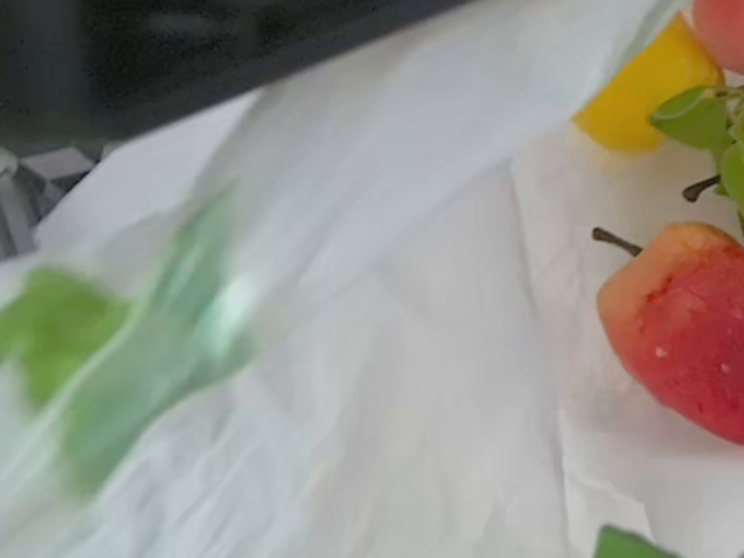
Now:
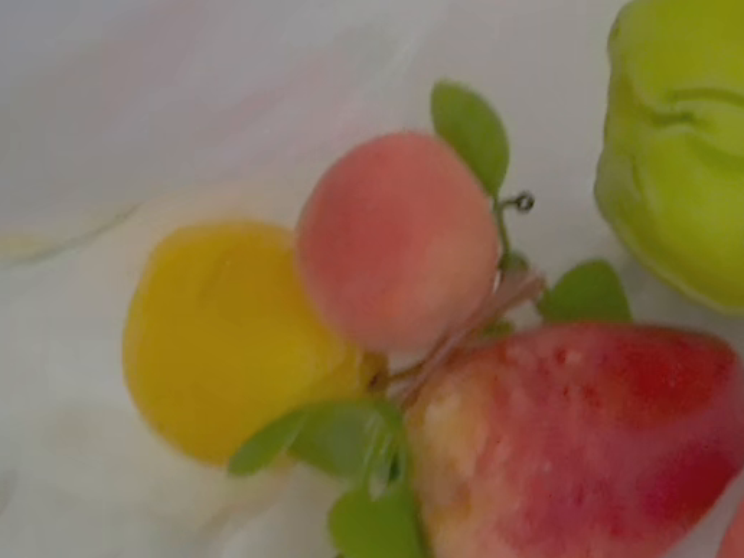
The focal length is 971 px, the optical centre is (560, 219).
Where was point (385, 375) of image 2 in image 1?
[735, 88]
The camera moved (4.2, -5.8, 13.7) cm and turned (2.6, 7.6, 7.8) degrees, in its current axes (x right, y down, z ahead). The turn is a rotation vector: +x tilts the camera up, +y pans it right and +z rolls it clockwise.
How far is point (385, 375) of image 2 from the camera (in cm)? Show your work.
In image 1: (735, 88)
Lens distortion: small, but non-square pixels can throw off triangulation
Depth ≈ 17.7 cm
